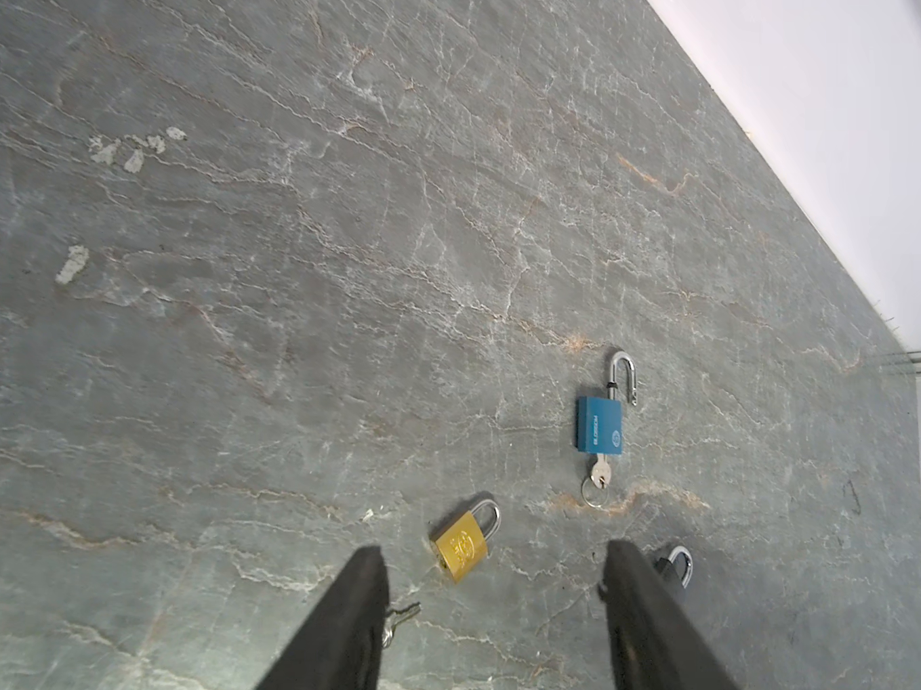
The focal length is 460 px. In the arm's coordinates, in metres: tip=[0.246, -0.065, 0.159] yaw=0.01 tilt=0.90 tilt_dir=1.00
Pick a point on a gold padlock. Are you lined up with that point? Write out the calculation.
Gold padlock: at (463, 544)
Spot straight below the gripper: (298, 500)
Gap right in the image ~ 0.083 m
Gap up in the image ~ -0.025 m
Image right, in the arm's axes = (cos(yaw), sin(yaw)) = (cos(0.01), sin(0.01)) = (1.000, 0.010)
Image up, in the arm's axes = (-sin(yaw), cos(yaw)) = (-0.010, 1.000)
Move = gap right * image right + gap up * image up = 0.083 * (1.000, 0.010) + (-0.025) * (-0.010, 1.000) = (0.083, -0.024) m
Goal = tip + move = (0.246, -0.065) + (0.083, -0.024) = (0.329, -0.089) m
Distance to move = sqrt(0.083**2 + (-0.024)**2) = 0.086 m
Lined up (within 0.02 m)? 0.086 >= 0.02, so no
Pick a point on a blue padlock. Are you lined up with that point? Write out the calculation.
Blue padlock: at (598, 411)
Spot straight below the gripper: (298, 500)
Gap right in the image ~ 0.185 m
Gap up in the image ~ 0.042 m
Image right, in the arm's axes = (cos(yaw), sin(yaw)) = (cos(0.01), sin(0.01)) = (1.000, 0.010)
Image up, in the arm's axes = (-sin(yaw), cos(yaw)) = (-0.010, 1.000)
Move = gap right * image right + gap up * image up = 0.185 * (1.000, 0.010) + 0.042 * (-0.010, 1.000) = (0.185, 0.044) m
Goal = tip + move = (0.246, -0.065) + (0.185, 0.044) = (0.431, -0.021) m
Distance to move = sqrt(0.185**2 + 0.044**2) = 0.190 m
Lined up (within 0.02 m)? 0.190 >= 0.02, so no
